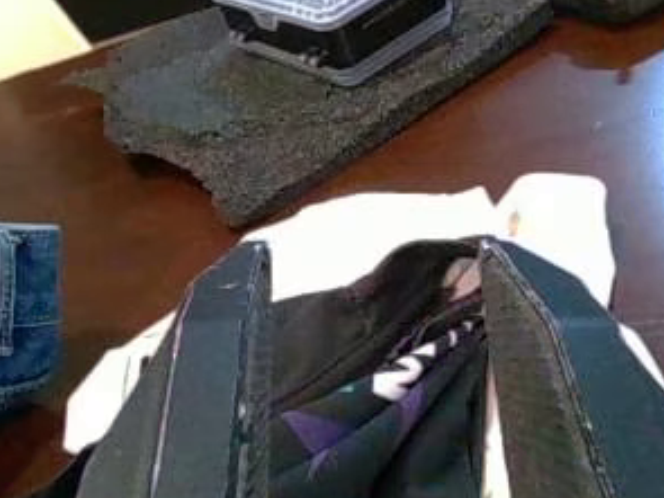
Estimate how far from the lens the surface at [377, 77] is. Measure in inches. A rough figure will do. About 21 inches.
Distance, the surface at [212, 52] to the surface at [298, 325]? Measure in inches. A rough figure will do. About 16 inches.
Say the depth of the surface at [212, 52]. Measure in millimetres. About 645 millimetres.
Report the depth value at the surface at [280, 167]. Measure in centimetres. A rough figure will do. About 50 centimetres.
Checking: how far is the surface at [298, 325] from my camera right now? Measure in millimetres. About 275 millimetres.
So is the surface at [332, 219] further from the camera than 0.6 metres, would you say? No.
